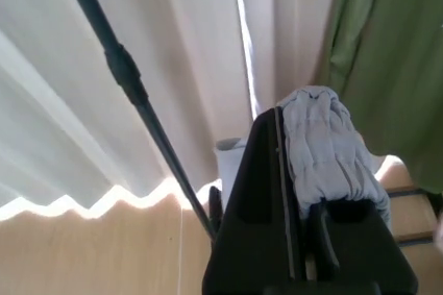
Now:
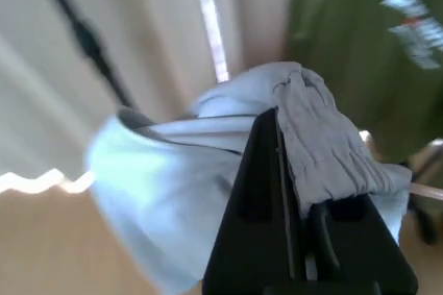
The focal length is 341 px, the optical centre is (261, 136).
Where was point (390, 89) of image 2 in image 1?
[435, 116]
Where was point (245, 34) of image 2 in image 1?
[279, 58]
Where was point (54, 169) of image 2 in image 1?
[66, 194]
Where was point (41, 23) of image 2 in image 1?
[66, 46]
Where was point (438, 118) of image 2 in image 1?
out of view
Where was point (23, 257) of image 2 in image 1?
[33, 287]
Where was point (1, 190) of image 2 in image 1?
[13, 214]
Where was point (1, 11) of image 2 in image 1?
[27, 34]
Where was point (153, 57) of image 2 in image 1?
[180, 81]
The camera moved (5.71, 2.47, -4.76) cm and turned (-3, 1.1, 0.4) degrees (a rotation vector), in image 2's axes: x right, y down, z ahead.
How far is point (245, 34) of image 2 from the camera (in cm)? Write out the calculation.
In image 1: (279, 58)
Lens distortion: small
Corrected for the turn = (279, 58) rotated by (3, -1.1, -0.4) degrees = (272, 39)
Parallax in x = 272 - 245 = 27 px
Pixels from centre = 272 - 261 = 11 px
Depth = (focal length * move right - pixels from centre * move ahead) / parallax = (341 * 5.71 - 11 * (-4.76)) / 27 = (1947.11 - (-52.36)) / 27 = 1999.47 / 27 = 74.1 cm
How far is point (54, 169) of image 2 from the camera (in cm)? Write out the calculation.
In image 1: (66, 194)
Lens distortion: small
Corrected for the turn = (66, 194) rotated by (3, -1.1, -0.4) degrees = (59, 178)
Parallax in y = 178 - 169 = 9 px, too small to triangulate
Depth ≈ 123.1 cm
